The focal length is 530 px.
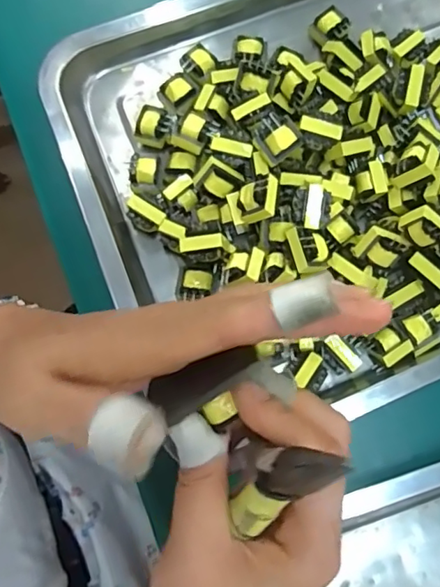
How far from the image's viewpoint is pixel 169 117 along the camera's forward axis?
33.8cm

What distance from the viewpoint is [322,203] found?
0.919 feet

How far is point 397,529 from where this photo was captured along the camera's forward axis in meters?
0.287

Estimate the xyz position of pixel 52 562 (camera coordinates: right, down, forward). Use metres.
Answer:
(-0.083, 0.139, 0.304)

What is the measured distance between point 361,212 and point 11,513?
0.248 meters

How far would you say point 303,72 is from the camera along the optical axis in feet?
1.015

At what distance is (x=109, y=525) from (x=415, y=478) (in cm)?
20.4

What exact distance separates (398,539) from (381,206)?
0.620 feet

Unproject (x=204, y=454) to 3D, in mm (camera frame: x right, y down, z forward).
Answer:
(-3, 59, 204)

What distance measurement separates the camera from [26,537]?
0.292 m

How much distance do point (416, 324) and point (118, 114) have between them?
23.7 centimetres

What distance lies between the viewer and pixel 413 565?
284 millimetres

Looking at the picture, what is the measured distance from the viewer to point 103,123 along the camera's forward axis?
360mm

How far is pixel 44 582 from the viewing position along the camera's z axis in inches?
11.32

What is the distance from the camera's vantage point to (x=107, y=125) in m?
0.360

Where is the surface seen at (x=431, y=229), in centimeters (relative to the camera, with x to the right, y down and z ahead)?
(11.5, -3.5, 26.6)
